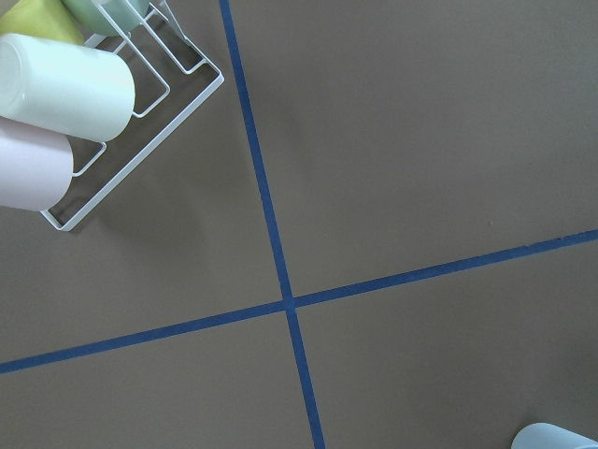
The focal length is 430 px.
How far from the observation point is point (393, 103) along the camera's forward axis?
0.436 meters

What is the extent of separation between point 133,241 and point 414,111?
0.309 meters

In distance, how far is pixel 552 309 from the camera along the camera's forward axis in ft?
1.325

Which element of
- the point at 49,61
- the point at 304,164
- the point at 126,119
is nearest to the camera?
the point at 49,61

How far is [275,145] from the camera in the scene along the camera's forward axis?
0.438 meters

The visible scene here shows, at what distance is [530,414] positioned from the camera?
39.4cm

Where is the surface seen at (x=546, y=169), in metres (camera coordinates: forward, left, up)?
(0.420, -0.239, 0.055)

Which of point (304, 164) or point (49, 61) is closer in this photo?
point (49, 61)

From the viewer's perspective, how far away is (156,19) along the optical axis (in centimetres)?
45.5

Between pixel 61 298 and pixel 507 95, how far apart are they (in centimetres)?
48.7

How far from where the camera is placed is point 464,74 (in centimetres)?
43.6

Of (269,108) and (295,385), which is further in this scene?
(269,108)

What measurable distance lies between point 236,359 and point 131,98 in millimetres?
251

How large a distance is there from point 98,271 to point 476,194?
0.380 meters

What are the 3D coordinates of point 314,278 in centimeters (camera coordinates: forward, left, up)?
(42.0, -1.4, -5.0)

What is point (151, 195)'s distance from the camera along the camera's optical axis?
439 mm

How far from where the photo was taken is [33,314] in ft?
1.417

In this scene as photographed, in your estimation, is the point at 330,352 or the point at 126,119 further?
the point at 330,352

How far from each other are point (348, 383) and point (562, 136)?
1.035ft

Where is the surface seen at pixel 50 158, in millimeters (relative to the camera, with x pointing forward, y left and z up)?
(336, 192, 53)

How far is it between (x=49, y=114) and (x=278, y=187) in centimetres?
20.4

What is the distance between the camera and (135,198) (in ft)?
1.443

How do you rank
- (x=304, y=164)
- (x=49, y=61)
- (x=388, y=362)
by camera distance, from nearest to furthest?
(x=49, y=61) → (x=388, y=362) → (x=304, y=164)
